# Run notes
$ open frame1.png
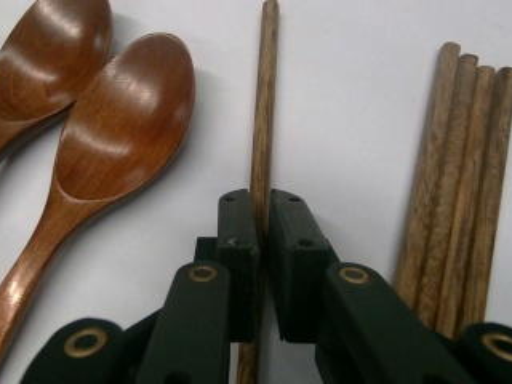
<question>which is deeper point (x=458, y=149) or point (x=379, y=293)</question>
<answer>Measured from the camera, the farther of point (x=458, y=149) and point (x=379, y=293) is point (x=458, y=149).</answer>
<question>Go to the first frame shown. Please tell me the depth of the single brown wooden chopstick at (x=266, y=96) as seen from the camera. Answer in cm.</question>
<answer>From the look of it, the single brown wooden chopstick at (x=266, y=96) is 13.5cm from the camera.</answer>
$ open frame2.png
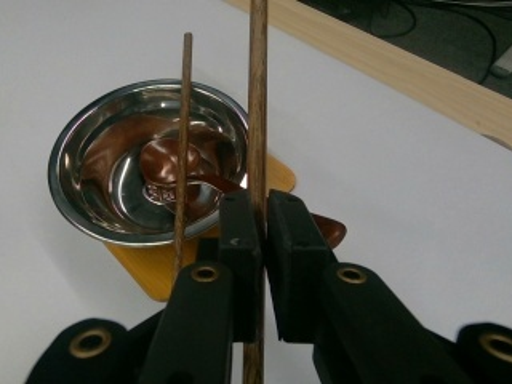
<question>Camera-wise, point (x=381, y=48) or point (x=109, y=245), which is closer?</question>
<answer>Of point (x=381, y=48) and point (x=109, y=245), the one in front from the camera's view is point (x=109, y=245).</answer>
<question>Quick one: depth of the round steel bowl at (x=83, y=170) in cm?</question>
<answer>The round steel bowl at (x=83, y=170) is at a depth of 23.3cm.</answer>
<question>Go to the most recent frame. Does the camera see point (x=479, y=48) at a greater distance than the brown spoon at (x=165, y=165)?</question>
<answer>yes</answer>
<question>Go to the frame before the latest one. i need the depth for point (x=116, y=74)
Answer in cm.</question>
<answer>The distance from the camera to point (x=116, y=74) is 12.1cm.</answer>
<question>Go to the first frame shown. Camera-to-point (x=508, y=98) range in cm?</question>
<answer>Measured from the camera, point (x=508, y=98) is 13.9cm away.</answer>
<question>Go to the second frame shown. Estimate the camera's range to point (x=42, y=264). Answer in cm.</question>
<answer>From the look of it, point (x=42, y=264) is 22.7cm from the camera.</answer>
